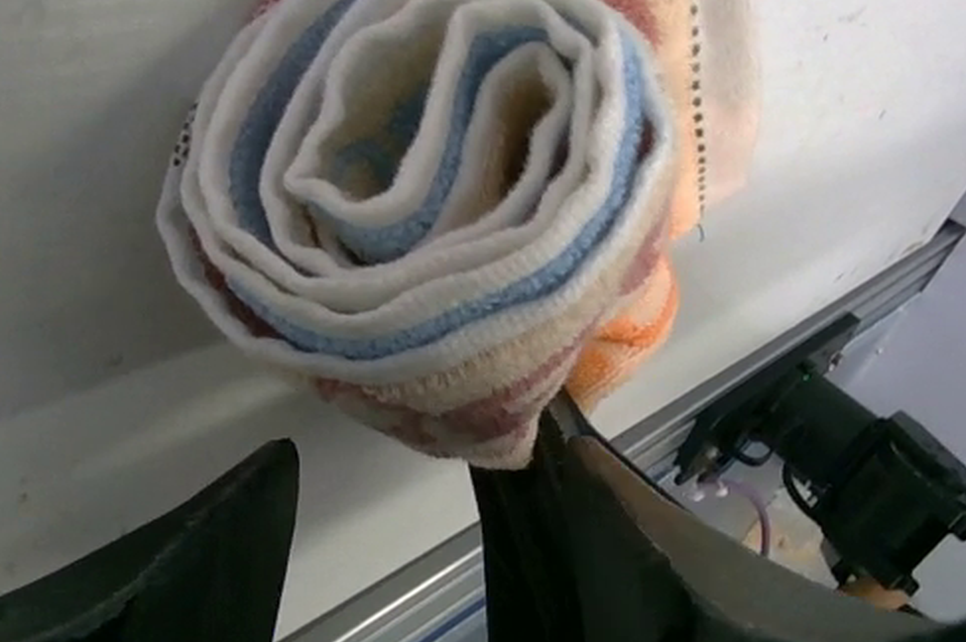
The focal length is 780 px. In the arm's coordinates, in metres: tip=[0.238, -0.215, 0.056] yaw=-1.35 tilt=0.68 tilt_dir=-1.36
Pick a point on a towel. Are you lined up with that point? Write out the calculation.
Towel: pixel (451, 147)
Where the gripper would land if lowered vertically: (300, 299)
Error right in the picture ≈ 0.009 m
Error up in the picture ≈ 0.063 m
Picture right, in the arm's axes = (cos(yaw), sin(yaw)) = (cos(-1.35), sin(-1.35)) = (0.219, -0.976)
Picture up, in the arm's axes = (-sin(yaw), cos(yaw)) = (0.976, 0.219)
Move = error right · picture right + error up · picture up = 0.009 · (0.219, -0.976) + 0.063 · (0.976, 0.219) = (0.063, 0.005) m
Goal = tip + move = (0.238, -0.215) + (0.063, 0.005) = (0.301, -0.210) m
Distance to move = √(0.063² + 0.005²) = 0.063 m
Lined up (within 0.02 m)? 0.063 ≥ 0.02, so no
